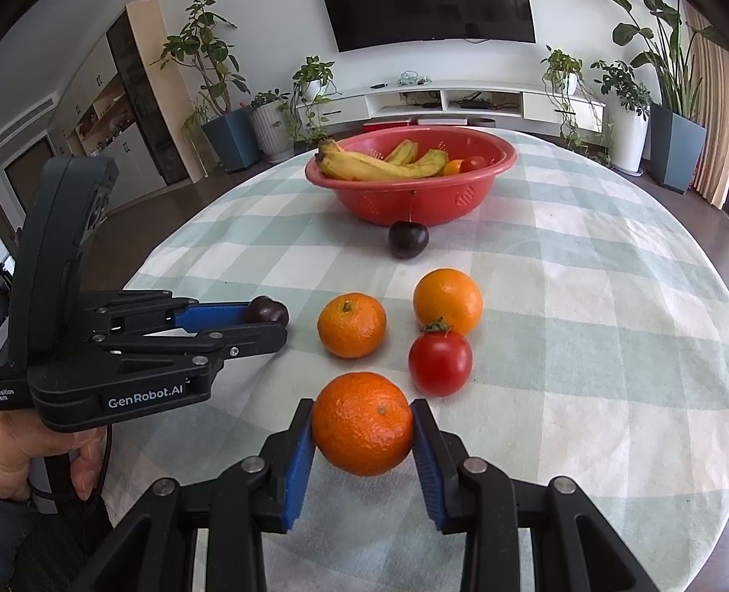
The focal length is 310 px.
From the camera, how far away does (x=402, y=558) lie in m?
0.09

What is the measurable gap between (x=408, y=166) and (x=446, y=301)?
0.18 metres

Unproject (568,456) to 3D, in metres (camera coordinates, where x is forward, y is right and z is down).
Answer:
(0.104, 0.095, 0.071)

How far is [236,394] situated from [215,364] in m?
0.05

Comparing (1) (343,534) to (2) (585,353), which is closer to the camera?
(1) (343,534)

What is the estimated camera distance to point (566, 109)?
1.25 metres

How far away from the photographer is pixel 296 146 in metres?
2.12

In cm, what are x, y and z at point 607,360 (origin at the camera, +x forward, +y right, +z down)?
(13.4, 14.0, 3.2)

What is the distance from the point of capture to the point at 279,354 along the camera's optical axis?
18.6cm

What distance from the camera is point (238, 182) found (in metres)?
2.16

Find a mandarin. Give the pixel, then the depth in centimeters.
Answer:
(362, 423), 9.2 centimeters

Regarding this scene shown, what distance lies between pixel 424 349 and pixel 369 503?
7.4 cm

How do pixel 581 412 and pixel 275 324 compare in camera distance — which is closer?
pixel 581 412

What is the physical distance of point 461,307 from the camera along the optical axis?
15.1 cm

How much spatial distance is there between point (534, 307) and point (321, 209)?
232 mm

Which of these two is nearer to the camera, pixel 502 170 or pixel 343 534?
pixel 343 534

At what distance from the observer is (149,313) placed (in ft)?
0.51

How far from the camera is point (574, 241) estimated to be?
0.694 feet
